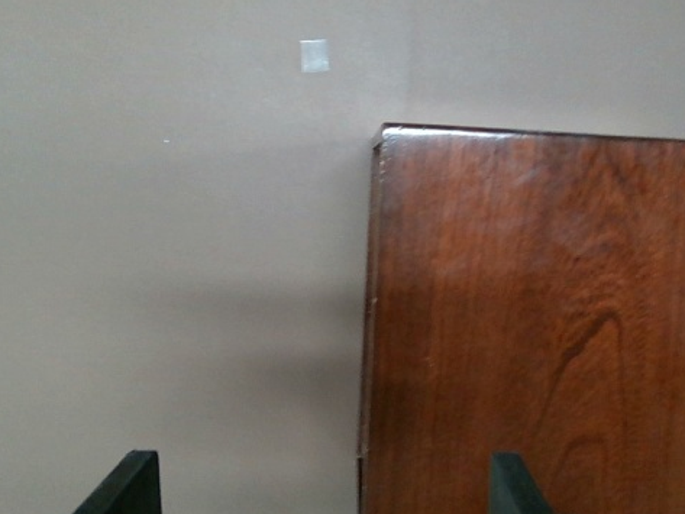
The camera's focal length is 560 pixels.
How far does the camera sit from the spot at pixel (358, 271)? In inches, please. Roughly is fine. I'd estimate 23 inches.
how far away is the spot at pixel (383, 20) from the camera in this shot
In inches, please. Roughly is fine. Estimated at 21 inches.
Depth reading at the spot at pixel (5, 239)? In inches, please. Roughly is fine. That's 22 inches.
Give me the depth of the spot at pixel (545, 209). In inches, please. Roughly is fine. I'd say 14 inches.
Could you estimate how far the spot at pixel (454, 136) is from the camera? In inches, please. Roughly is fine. 14 inches from the camera.
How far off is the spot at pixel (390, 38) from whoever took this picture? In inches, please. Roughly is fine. It's roughly 21 inches from the lens.
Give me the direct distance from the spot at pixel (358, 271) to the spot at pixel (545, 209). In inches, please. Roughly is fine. They're about 10 inches apart.
